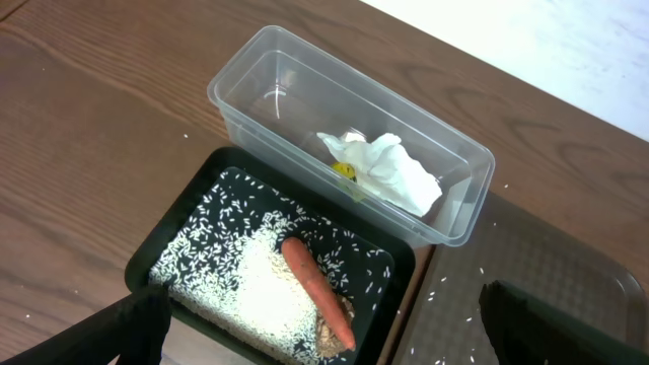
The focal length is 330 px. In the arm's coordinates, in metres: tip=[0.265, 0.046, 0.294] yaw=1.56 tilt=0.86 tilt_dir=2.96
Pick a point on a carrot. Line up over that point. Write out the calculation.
Carrot: at (300, 262)
Spot straight below the gripper: (272, 311)
Offset right in the picture ~ 0.025 m
Offset up in the picture ~ 0.051 m
Picture right, in the arm's axes = (cos(yaw), sin(yaw)) = (cos(1.56), sin(1.56)) = (0.011, 1.000)
Picture up, in the arm's axes = (-sin(yaw), cos(yaw)) = (-1.000, 0.011)
Move = offset right * picture right + offset up * picture up = 0.025 * (0.011, 1.000) + 0.051 * (-1.000, 0.011) = (-0.051, 0.026) m
Goal = tip + move = (0.265, 0.046) + (-0.051, 0.026) = (0.214, 0.072) m
Length of the move = sqrt((-0.051)**2 + 0.026**2) = 0.057 m
Lined up to begin with (within 0.02 m)? 0.057 >= 0.02, so no
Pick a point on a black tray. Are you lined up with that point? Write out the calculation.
Black tray: at (372, 320)
Spot straight below the gripper: (272, 311)
Offset right in the picture ~ 0.116 m
Offset up in the picture ~ -0.009 m
Picture right, in the arm's axes = (cos(yaw), sin(yaw)) = (cos(1.56), sin(1.56)) = (0.011, 1.000)
Picture up, in the arm's axes = (-sin(yaw), cos(yaw)) = (-1.000, 0.011)
Move = offset right * picture right + offset up * picture up = 0.116 * (0.011, 1.000) + (-0.009) * (-1.000, 0.011) = (0.010, 0.116) m
Goal = tip + move = (0.265, 0.046) + (0.010, 0.116) = (0.275, 0.162) m
Length of the move = sqrt(0.010**2 + 0.116**2) = 0.116 m
Lined up (within 0.02 m)? 0.116 >= 0.02, so no
